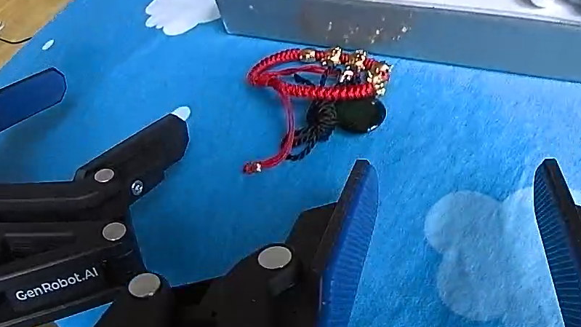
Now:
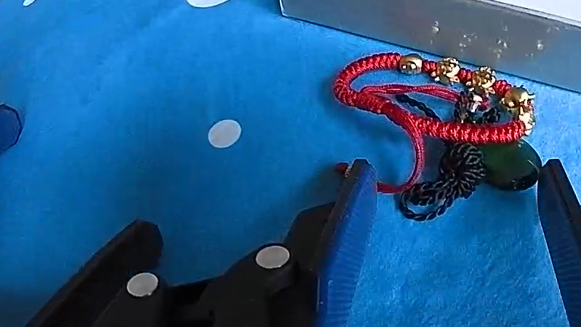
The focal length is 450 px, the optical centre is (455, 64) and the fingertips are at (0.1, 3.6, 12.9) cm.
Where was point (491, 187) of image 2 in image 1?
[345, 131]
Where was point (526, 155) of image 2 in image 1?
[379, 109]
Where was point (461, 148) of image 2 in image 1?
[319, 103]
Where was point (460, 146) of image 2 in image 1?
[318, 101]
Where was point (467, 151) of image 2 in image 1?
[322, 104]
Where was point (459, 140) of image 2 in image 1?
[317, 98]
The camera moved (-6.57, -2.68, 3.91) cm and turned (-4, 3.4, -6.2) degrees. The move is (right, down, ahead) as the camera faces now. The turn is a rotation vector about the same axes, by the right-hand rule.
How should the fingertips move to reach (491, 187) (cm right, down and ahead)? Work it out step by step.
Match in image 1: (345, 131)
Lens distortion: small
With the camera's turn undone = (345, 131) rotated by (4, -3.4, 6.2) degrees = (312, 86)
Disparity in x = 312 - 491 = -179 px
Pixels from centre = 312 - 455 = -143 px
Depth = (focal length * move right - pixels from centre * move ahead) / disparity = (450 * (-6.57) - (-143) * 3.91) / (-179) = (-2956.5 - (-559.13)) / (-179) = -2397.37 / (-179) = 13.4 cm
Right of the camera = (x - centre x) * depth / focal length = (491 - 455) * 13.4 / 450 = 1.1 cm
Down from the camera = (y - centre y) * depth / focal length = (187 - 64) * 13.4 / 450 = 3.7 cm
Offset = (right, down, depth) - fingertips = (1.1, 3.7, 13.4) - (0.1, 3.6, 12.9) = (1.0, 0.1, 0.5) cm
Would the fingertips close on that exact spot? yes
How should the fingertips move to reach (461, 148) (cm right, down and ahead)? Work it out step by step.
Match in image 1: (319, 103)
Lens distortion: small
With the camera's turn undone = (319, 103) rotated by (4, -3.4, 6.2) degrees = (288, 55)
Disparity in x = 288 - 461 = -173 px
Pixels from centre = 288 - 455 = -167 px
Depth = (focal length * move right - pixels from centre * move ahead) / disparity = (450 * (-6.57) - (-167) * 3.91) / (-173) = (-2956.5 - (-652.97)) / (-173) = -2303.53 / (-173) = 13.3 cm
Right of the camera = (x - centre x) * depth / focal length = (461 - 455) * 13.3 / 450 = 0.2 cm
Down from the camera = (y - centre y) * depth / focal length = (148 - 64) * 13.3 / 450 = 2.5 cm
Offset = (right, down, depth) - fingertips = (0.2, 2.5, 13.3) - (0.1, 3.6, 12.9) = (0.1, -1.1, 0.4) cm
Would the fingertips close on that exact spot? maybe
